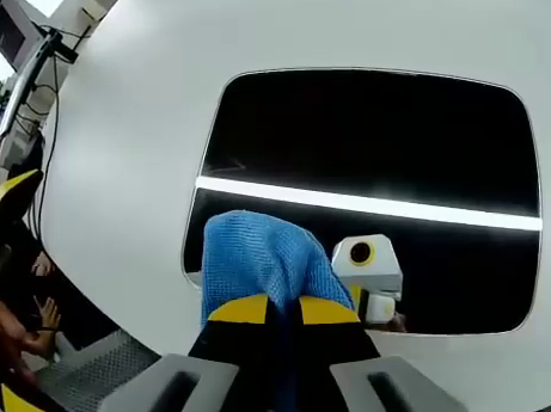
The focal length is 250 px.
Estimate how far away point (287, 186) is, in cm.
14.6
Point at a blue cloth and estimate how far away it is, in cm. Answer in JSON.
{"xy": [253, 252], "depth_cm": 10.9}
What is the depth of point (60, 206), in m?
0.242
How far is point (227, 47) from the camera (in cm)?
20.3
